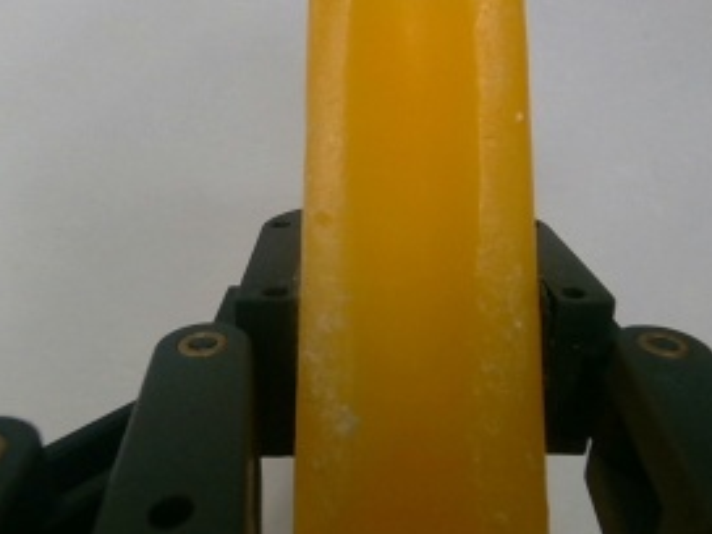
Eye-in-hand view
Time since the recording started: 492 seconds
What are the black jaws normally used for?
gripping objects
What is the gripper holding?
a waxy yellow-orange block
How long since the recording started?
It has been 492 seconds since the recording started.
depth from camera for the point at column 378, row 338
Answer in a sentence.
The point at column 378, row 338 is at a depth of 7.6cm.
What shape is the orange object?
long and straight-sided
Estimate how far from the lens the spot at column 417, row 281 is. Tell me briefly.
The spot at column 417, row 281 sits 7.7cm from the camera.
